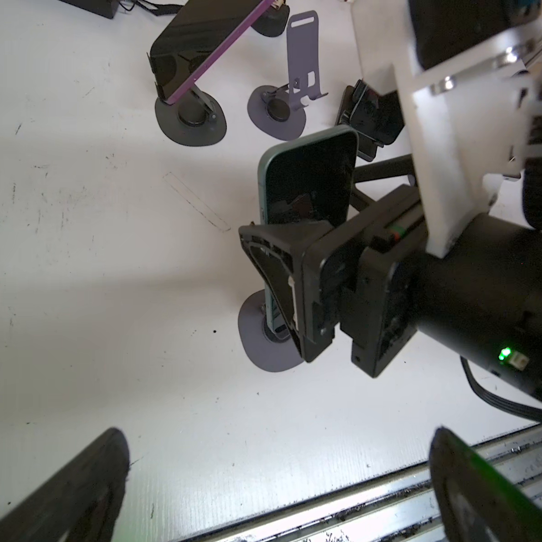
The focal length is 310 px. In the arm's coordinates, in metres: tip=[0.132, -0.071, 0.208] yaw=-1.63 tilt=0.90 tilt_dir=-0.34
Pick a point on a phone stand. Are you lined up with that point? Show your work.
Phone stand: at (276, 109)
Going straight down, the gripper lands at: (200, 420)
Error right in the picture ~ 0.066 m
Error up in the picture ~ 0.361 m
Picture right, in the arm's axes = (cos(yaw), sin(yaw)) = (cos(-1.63), sin(-1.63)) = (-0.059, -0.998)
Picture up, in the arm's axes = (-sin(yaw), cos(yaw)) = (0.998, -0.059)
Move = error right * picture right + error up * picture up = 0.066 * (-0.059, -0.998) + 0.361 * (0.998, -0.059) = (0.356, -0.087) m
New position = tip + move = (0.132, -0.071) + (0.356, -0.087) = (0.488, -0.158) m
Distance to move = sqrt(0.356**2 + (-0.087)**2) = 0.366 m
Lined up (within 0.02 m)? 0.366 >= 0.02, so no
